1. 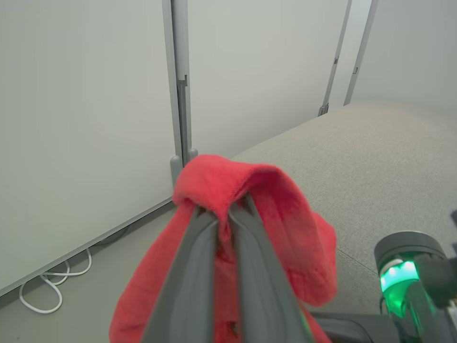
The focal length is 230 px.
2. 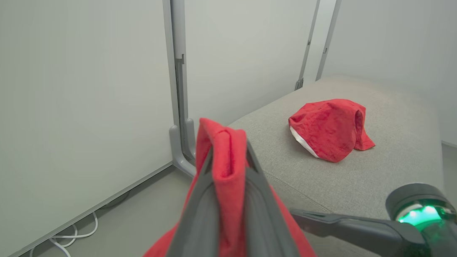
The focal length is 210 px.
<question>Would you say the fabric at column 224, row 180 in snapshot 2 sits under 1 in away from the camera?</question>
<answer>No.</answer>
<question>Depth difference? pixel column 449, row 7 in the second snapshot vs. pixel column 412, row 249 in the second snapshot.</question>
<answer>Pixel column 449, row 7 in the second snapshot is farther by 29.0 in.</answer>
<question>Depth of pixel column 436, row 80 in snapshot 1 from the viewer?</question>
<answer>Close to 39.6 in.</answer>
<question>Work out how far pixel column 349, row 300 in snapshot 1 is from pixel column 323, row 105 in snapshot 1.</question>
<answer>I get 53.4 in.</answer>
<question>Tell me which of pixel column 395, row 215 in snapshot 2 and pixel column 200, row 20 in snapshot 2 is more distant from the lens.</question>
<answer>It would be pixel column 200, row 20 in snapshot 2.</answer>
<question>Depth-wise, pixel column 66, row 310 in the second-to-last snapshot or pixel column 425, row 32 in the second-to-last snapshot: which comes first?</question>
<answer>Pixel column 66, row 310 in the second-to-last snapshot is the nearer one.</answer>
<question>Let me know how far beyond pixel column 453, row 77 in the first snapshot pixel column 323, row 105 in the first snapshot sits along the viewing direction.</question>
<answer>That's about 20.9 in.</answer>
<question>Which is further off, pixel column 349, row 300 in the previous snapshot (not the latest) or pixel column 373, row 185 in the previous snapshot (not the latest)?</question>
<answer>Pixel column 373, row 185 in the previous snapshot (not the latest), by depth.</answer>
